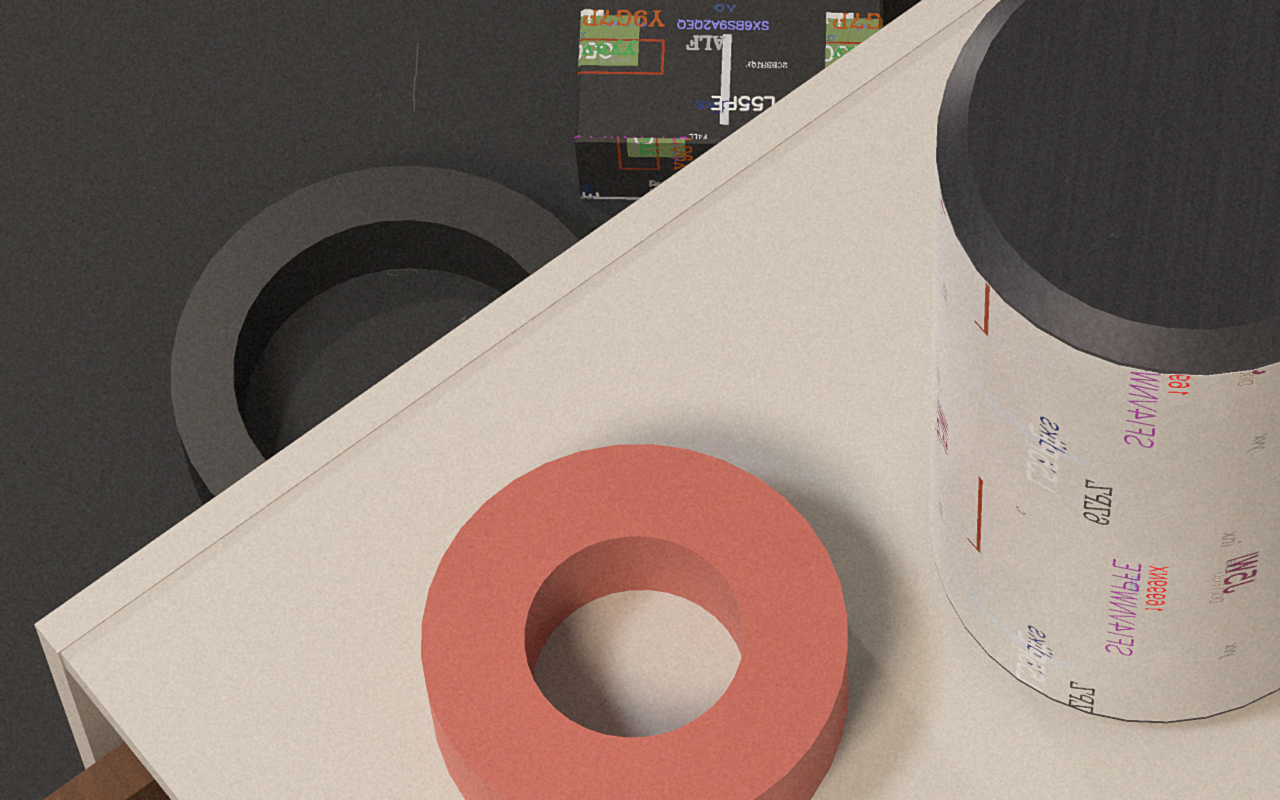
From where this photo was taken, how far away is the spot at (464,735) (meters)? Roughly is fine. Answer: approx. 0.8 m
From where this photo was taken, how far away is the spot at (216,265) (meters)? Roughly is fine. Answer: approx. 1.2 m
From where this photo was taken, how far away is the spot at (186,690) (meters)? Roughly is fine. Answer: approx. 0.8 m
